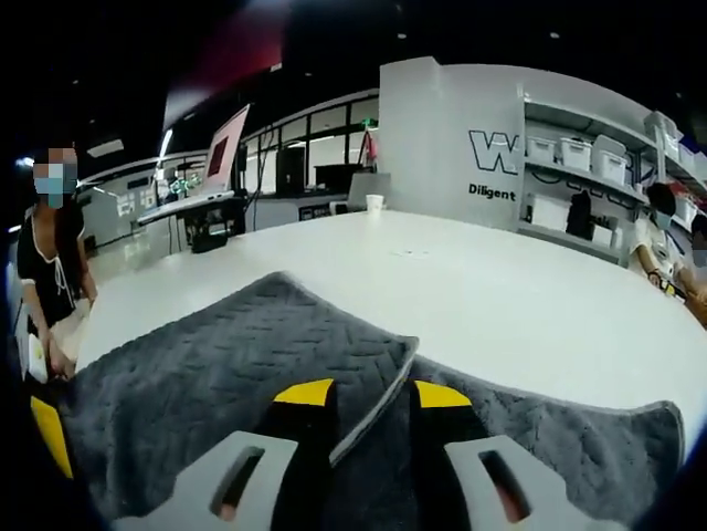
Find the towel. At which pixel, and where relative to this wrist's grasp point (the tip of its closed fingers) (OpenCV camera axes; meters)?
(254, 366), offset (-0.096, 0.013, 0.027)

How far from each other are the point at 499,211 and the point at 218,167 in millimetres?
2507

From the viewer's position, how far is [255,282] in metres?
0.262

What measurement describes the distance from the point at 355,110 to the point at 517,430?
14.149 feet

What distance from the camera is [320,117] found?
3.643 meters

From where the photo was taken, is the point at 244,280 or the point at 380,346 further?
the point at 244,280

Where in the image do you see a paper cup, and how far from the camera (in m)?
[377,202], 0.908 m

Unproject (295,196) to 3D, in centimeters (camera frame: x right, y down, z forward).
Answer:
(-72.8, -83.1, 223.4)

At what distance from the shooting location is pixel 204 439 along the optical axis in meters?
0.088

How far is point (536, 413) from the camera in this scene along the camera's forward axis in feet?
0.364

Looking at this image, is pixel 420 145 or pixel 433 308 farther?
pixel 420 145

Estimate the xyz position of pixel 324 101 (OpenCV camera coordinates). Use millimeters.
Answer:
(-782, -3286, 3408)

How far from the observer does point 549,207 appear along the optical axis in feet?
4.907

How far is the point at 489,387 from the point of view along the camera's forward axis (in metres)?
0.144

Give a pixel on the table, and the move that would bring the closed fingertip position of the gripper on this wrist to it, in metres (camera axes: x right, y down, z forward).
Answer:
(498,304), offset (0.162, -0.019, 0.141)

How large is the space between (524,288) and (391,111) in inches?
111.54

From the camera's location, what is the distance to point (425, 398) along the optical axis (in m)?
0.086

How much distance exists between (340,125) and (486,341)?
432.9 cm

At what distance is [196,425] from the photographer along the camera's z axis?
0.095 m

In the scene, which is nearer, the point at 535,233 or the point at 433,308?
the point at 433,308
